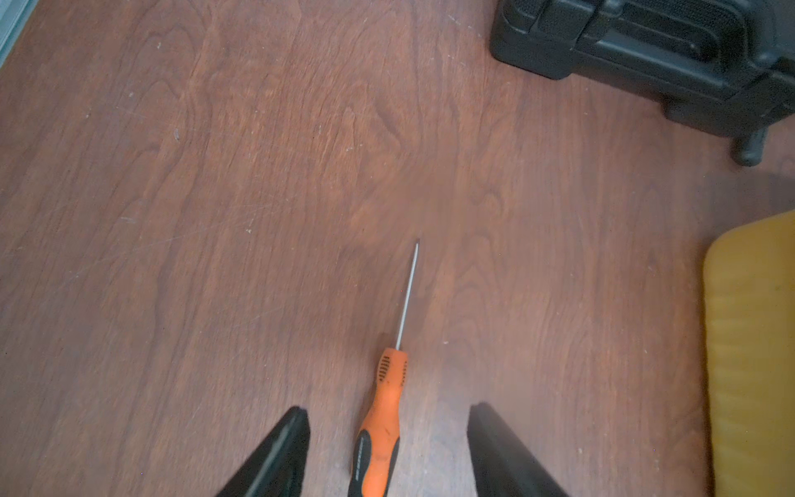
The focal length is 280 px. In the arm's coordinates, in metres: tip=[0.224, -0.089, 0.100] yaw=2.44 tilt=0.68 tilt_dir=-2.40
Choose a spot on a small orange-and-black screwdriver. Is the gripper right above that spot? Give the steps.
Small orange-and-black screwdriver: at (391, 370)
Spot straight below the gripper: (378, 369)
Error right in the image ~ 0.008 m
Error up in the image ~ 0.000 m
Image right, in the arm's axes = (cos(yaw), sin(yaw)) = (cos(2.44), sin(2.44)) = (-0.764, 0.645)
Image up, in the arm's axes = (-sin(yaw), cos(yaw)) = (-0.645, -0.764)
Move = error right * image right + error up * image up = 0.008 * (-0.764, 0.645) + 0.000 * (-0.645, -0.764) = (-0.006, 0.005) m
Goal = tip + move = (0.224, -0.089) + (-0.006, 0.005) = (0.218, -0.084) m
Distance to move = sqrt((-0.006)**2 + 0.005**2) = 0.008 m
Lined up (within 0.02 m)? 0.008 < 0.02, so yes
